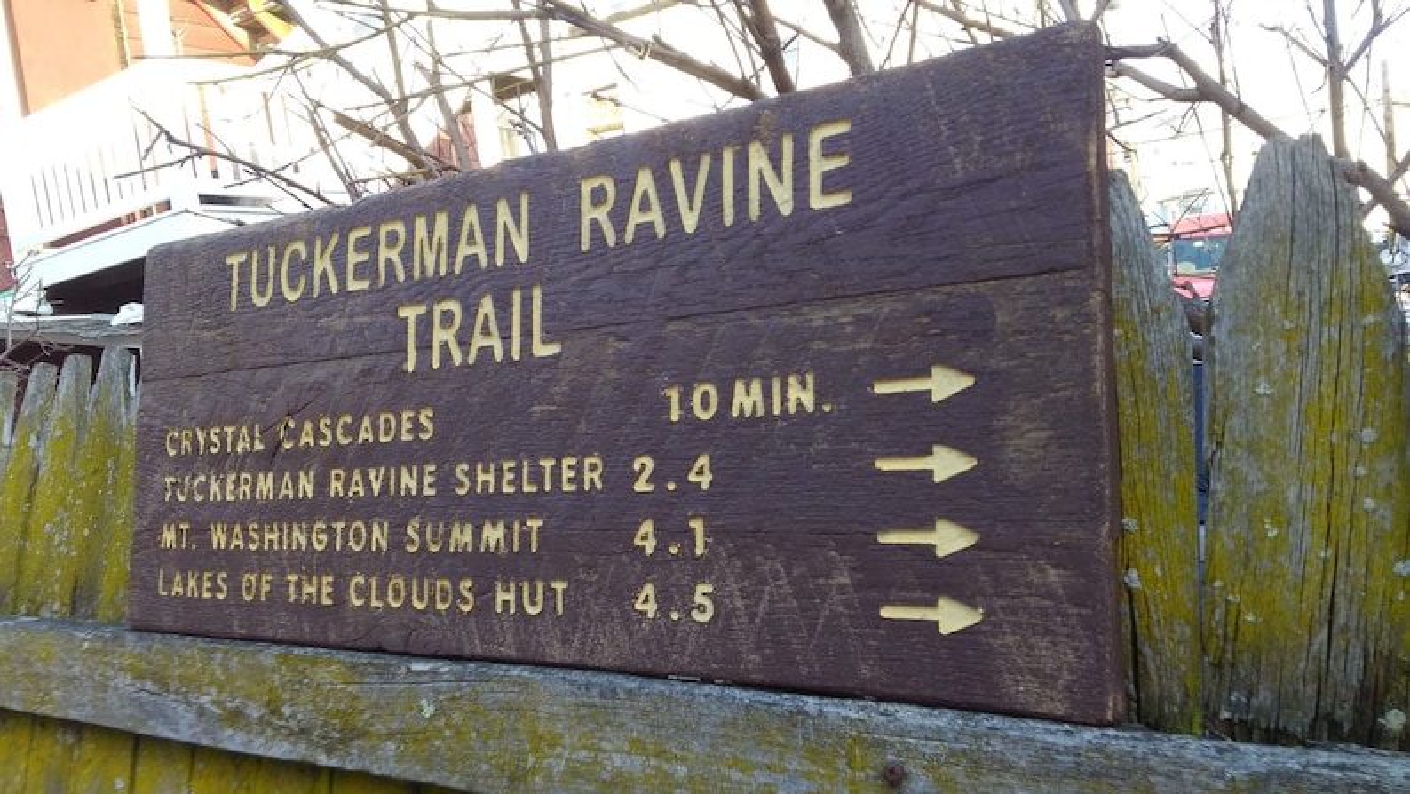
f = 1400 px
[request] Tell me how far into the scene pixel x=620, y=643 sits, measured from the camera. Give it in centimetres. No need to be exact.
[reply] I'd say 128 centimetres.
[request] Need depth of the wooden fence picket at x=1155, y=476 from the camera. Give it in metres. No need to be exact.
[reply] The depth is 1.13 metres.
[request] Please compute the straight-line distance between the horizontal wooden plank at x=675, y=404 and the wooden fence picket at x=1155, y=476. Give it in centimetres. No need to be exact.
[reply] ~41 centimetres
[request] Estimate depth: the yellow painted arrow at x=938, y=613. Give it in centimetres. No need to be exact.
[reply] The camera is 112 centimetres from the yellow painted arrow at x=938, y=613.
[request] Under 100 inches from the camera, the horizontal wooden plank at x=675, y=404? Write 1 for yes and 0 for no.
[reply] 1
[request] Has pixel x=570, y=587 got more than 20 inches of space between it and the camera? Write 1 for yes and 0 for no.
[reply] 1
